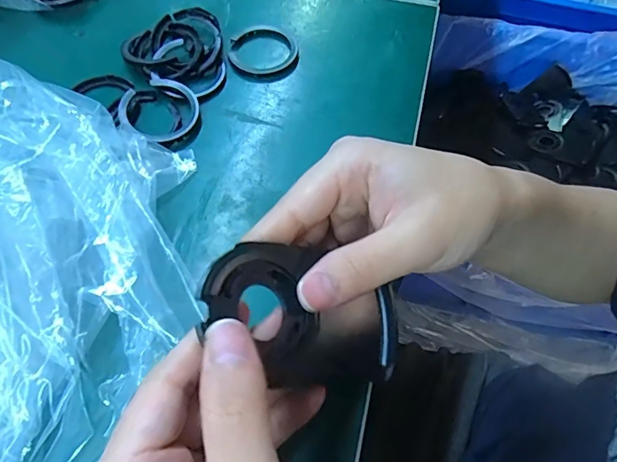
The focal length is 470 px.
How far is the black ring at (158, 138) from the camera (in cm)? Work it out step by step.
Edge pixels: (126, 91), (192, 129)
True size: about 5.0 cm
Size in the image = sqrt((192 - 126)^2 + (129 - 91)^2) = 76 px
Depth = focal length * true size / size in the image = 470 * 5.0 / 76 = 30.9 cm
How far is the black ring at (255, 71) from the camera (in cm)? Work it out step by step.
Edge pixels: (227, 53), (298, 53)
True size: about 5.2 cm
Size in the image = 298 - 227 = 71 px
Depth = focal length * true size / size in the image = 470 * 5.2 / 71 = 34.4 cm
